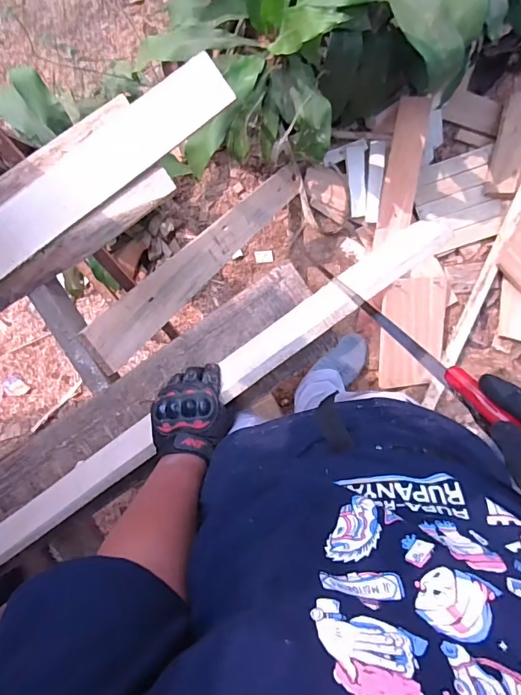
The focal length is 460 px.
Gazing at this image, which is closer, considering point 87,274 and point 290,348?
point 290,348

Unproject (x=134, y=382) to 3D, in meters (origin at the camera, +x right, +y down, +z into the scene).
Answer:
(-0.197, 0.055, 0.714)

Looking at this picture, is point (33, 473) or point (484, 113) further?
point (484, 113)

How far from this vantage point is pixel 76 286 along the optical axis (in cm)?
144.2

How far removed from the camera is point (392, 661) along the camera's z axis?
200mm

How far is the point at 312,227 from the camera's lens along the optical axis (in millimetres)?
1359

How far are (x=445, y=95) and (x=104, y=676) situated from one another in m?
1.364

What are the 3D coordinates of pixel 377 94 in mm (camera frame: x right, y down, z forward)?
(296, -641, 1166)

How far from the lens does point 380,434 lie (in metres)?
0.469

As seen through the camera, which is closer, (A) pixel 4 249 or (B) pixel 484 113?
(A) pixel 4 249

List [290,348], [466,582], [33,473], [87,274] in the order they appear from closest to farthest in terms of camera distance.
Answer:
[466,582] < [290,348] < [33,473] < [87,274]

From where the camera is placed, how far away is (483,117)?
1464mm

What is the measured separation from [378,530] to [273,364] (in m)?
0.376

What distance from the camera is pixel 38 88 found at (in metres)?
0.970

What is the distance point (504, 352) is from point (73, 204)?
1286mm

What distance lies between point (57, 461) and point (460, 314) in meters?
1.175

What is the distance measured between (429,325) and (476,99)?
73.5 centimetres

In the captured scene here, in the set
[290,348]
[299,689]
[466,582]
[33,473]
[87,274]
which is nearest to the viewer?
[299,689]

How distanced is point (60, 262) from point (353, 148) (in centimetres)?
97.2

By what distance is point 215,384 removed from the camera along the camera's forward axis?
62.9 cm

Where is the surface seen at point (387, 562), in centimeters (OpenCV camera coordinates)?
(7.2, 12.1, 26.5)

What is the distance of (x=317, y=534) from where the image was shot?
0.291 meters

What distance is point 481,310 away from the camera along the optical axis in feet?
4.594
